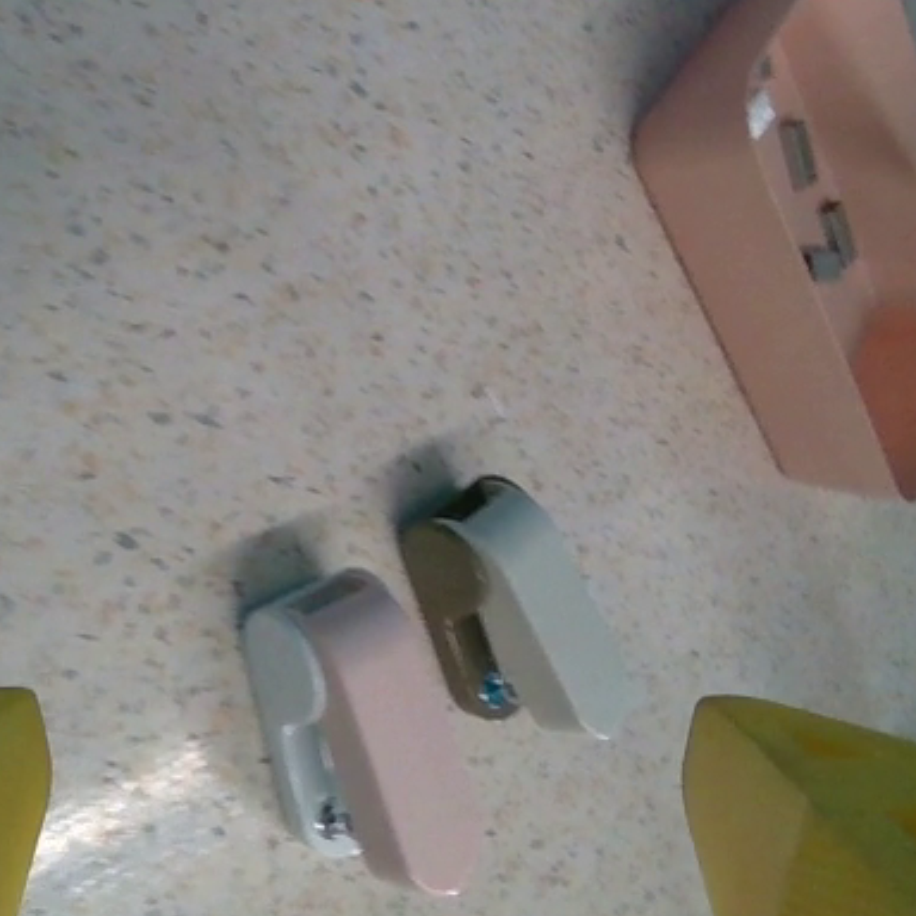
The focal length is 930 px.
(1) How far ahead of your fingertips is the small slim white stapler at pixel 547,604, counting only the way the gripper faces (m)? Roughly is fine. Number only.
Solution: 0.11
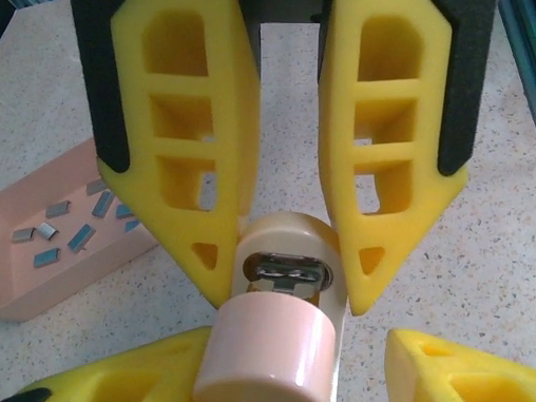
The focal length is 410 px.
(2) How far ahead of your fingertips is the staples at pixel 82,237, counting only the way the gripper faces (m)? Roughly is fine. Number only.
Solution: 0.26
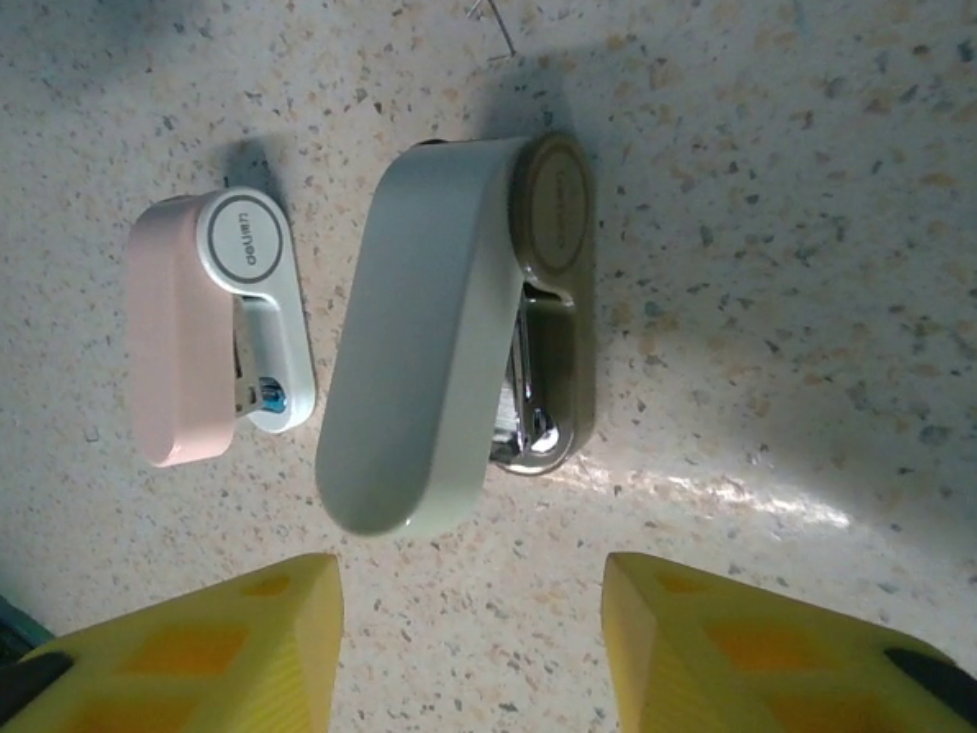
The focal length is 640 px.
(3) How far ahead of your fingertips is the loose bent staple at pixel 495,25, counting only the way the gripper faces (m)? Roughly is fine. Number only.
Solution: 0.06
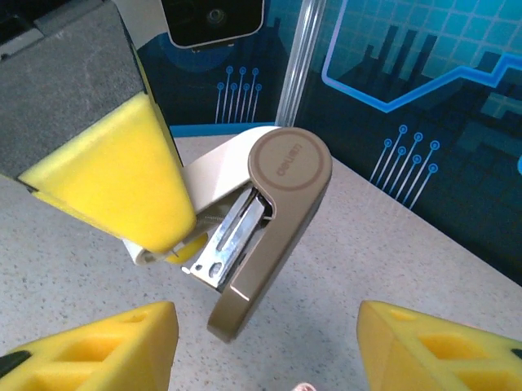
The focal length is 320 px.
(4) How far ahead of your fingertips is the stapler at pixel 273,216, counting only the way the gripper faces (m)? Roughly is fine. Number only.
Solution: 0.01
